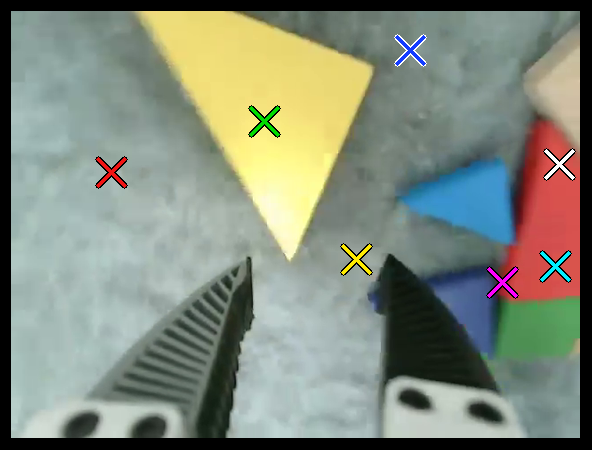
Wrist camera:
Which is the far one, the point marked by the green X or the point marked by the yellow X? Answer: point marked by the yellow X
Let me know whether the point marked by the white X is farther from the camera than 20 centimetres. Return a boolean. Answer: False
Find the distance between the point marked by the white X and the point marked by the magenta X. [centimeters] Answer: 5.2
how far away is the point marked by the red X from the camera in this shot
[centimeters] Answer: 13.4
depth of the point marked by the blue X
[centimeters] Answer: 11.7
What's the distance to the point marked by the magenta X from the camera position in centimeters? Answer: 16.1
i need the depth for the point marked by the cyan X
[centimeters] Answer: 15.6
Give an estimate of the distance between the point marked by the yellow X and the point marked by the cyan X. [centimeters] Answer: 7.7
